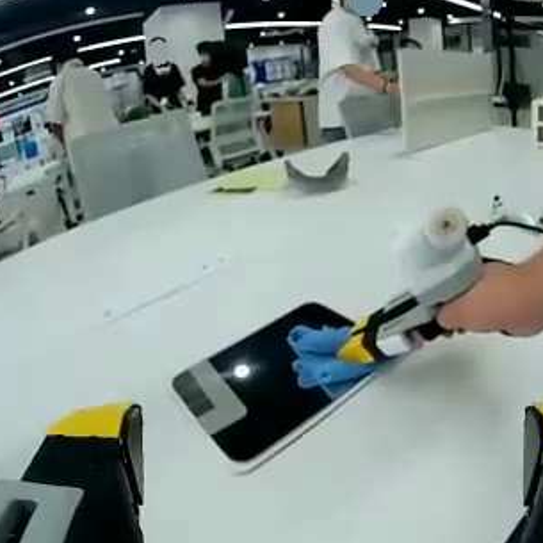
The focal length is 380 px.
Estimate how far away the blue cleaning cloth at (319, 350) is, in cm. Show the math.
Actual span: about 8.9 cm
Edge pixels: (302, 326), (348, 390)
Span in the image = sqrt((348 - 302)^2 + (390 - 326)^2) = 79 px
Distance = focal length * actual span / span in the image = 380 * 8.9 / 79 = 42.8 cm
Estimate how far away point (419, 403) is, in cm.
35.8
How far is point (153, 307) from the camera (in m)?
0.561
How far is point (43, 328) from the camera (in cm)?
51.3
